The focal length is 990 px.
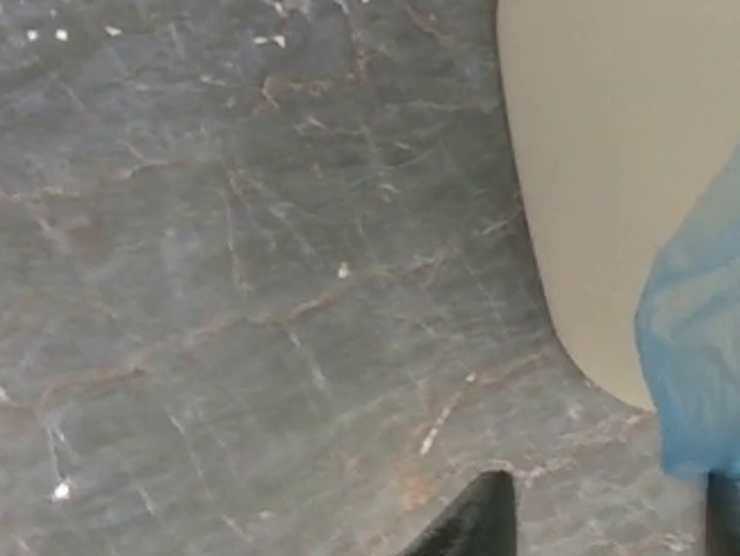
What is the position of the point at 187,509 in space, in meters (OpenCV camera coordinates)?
(-0.054, 0.072, 0.321)

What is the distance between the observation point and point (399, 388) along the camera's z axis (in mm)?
337

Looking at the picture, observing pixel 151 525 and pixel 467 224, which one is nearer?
pixel 151 525

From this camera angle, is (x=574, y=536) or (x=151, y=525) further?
(x=574, y=536)

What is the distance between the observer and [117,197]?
320 mm

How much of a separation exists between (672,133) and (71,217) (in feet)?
0.582

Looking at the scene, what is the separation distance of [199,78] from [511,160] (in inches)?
4.06

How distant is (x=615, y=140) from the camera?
265 mm

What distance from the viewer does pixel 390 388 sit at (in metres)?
0.336

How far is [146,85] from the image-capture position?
32.4 centimetres

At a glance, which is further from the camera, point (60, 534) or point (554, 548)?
point (554, 548)

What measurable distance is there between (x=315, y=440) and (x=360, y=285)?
2.07 inches

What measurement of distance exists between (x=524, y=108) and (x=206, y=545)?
170 mm

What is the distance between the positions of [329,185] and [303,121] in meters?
0.021

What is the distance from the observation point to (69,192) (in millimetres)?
318

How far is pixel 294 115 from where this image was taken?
13.10 inches

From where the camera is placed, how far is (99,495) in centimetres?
31.5

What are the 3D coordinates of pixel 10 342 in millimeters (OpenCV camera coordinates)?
(-99, 20, 313)

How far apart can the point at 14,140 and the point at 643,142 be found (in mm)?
179

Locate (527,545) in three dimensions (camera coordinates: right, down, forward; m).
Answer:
(0.055, 0.096, 0.344)

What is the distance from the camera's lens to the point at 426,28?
34.4cm
